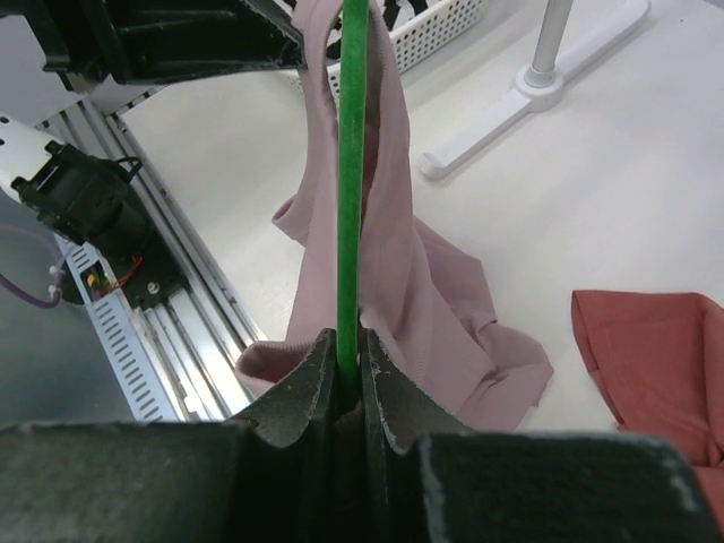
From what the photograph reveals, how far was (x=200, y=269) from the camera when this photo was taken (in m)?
0.525

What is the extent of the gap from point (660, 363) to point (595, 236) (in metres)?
0.140

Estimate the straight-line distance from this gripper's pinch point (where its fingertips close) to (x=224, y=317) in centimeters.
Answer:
38.0

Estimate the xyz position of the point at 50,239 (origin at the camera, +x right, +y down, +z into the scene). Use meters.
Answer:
(-0.414, -0.048, 0.582)

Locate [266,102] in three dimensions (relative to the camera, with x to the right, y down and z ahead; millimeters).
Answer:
(-135, -244, 623)

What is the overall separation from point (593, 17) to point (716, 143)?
0.241 metres

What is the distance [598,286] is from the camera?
1.447 feet

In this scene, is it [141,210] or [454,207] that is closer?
[454,207]

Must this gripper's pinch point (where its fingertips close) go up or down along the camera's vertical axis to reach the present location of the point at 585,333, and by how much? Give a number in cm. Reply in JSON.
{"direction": "down", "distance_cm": 3.5}

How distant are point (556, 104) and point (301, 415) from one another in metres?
0.575

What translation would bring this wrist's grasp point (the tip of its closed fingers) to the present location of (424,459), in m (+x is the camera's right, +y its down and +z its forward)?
(0.008, -0.006, -0.116)

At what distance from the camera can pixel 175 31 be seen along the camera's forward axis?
0.189m

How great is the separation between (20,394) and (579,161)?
686mm

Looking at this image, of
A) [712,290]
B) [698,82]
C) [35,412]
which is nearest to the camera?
[712,290]

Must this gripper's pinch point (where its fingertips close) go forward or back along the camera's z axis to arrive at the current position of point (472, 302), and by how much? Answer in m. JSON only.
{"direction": "forward", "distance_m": 0.297}

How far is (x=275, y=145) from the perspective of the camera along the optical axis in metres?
0.587

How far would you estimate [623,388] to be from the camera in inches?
15.33

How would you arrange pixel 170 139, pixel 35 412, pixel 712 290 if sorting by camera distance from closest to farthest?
pixel 712 290 → pixel 35 412 → pixel 170 139

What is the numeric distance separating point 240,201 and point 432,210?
240mm

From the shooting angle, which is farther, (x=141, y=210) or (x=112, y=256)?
(x=141, y=210)

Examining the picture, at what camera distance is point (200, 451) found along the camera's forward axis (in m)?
0.033

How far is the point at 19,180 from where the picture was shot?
40.3cm

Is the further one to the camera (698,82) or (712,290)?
(698,82)

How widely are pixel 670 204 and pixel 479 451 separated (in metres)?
0.543

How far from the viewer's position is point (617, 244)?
0.456 meters

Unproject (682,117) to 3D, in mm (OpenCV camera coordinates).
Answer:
(371, -183, 506)

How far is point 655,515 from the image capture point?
0.100ft
